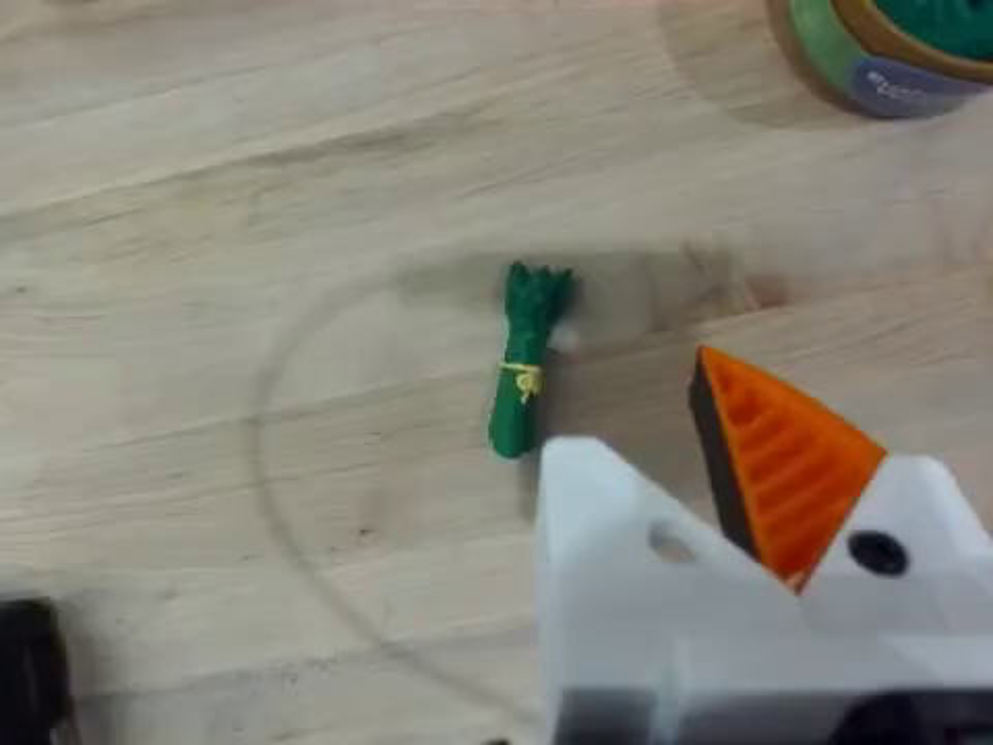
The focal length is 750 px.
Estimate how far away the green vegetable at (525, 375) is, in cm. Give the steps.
Actual size ≈ 10.4 cm
Endpoints: (514, 457), (542, 264)
Size in the image = √((542 - 514)² + (457 - 264)²) = 195 px
Depth = focal length · actual size / size in the image = 750 · 10.4 / 195 = 40.0 cm
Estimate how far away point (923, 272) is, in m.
0.407
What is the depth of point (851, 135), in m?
0.414
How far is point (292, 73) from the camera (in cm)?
43.5
